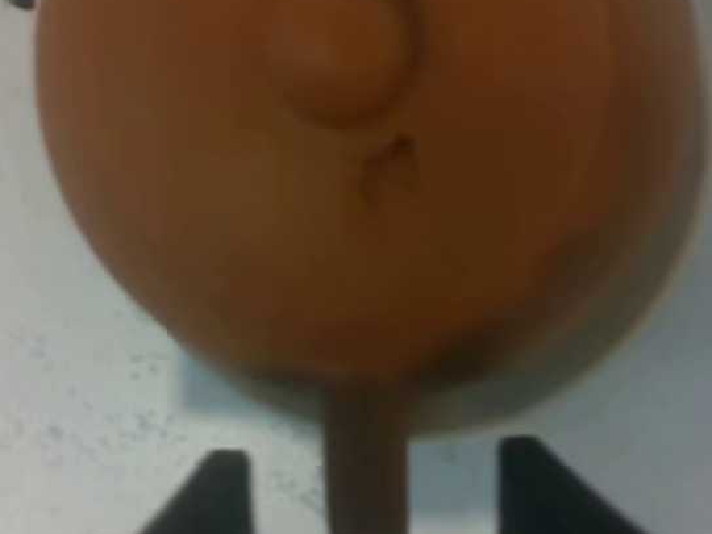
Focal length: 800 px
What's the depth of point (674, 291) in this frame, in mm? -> Roughly 158 mm from the viewpoint.
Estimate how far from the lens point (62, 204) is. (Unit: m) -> The camera is 0.170 m from point (62, 204).
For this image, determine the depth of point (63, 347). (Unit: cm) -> Close to 17.3 cm.
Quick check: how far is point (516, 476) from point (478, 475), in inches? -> Roughly 2.5 in in a straight line.
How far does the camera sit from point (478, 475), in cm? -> 16.6 cm, roughly.
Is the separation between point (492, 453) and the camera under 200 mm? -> yep
